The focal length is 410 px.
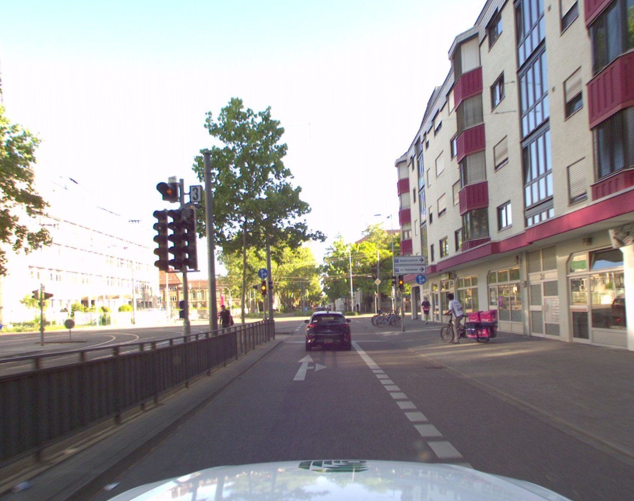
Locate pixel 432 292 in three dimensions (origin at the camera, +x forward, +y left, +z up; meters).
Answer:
(30.94, -8.78, -3.19)

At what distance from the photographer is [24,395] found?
140 inches

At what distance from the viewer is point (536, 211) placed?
52.1ft

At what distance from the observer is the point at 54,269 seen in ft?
243

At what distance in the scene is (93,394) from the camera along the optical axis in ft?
15.0

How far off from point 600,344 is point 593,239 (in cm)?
313

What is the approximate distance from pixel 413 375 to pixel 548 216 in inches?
373

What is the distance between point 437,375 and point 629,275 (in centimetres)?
633

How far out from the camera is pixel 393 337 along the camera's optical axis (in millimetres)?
20538

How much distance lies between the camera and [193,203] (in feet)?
32.1

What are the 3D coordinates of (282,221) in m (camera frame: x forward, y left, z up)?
(16.56, 1.36, 1.07)

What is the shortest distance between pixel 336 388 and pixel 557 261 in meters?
10.4

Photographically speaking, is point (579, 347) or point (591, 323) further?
point (591, 323)

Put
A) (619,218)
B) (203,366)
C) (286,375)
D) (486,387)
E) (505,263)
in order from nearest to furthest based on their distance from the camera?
(486,387) < (203,366) < (286,375) < (619,218) < (505,263)

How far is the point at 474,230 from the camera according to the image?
22544mm

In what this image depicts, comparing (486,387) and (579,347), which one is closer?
(486,387)

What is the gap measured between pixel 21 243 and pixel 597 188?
2311cm

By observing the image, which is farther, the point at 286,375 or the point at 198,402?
the point at 286,375

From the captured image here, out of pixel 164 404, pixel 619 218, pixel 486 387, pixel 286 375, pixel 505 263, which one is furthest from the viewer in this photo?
pixel 505 263

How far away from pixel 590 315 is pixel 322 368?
8.62m

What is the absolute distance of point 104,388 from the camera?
4776 mm

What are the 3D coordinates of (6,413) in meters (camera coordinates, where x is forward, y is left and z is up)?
(3.30, 2.54, -1.32)

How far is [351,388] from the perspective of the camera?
25.1 ft
